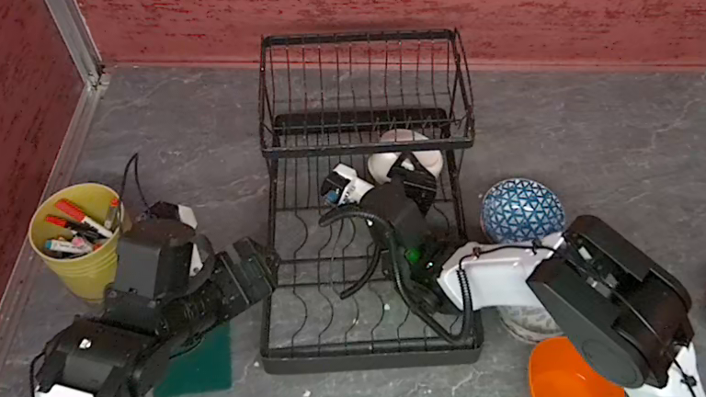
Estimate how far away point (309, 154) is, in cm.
81.1
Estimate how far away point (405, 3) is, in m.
1.156
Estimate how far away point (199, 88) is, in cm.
120.7
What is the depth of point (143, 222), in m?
0.625
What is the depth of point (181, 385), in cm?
85.6
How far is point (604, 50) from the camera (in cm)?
124.2
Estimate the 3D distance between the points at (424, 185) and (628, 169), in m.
0.411
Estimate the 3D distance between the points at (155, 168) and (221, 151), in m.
0.108
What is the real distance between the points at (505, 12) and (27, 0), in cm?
78.9
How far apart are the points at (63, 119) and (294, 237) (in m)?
0.520
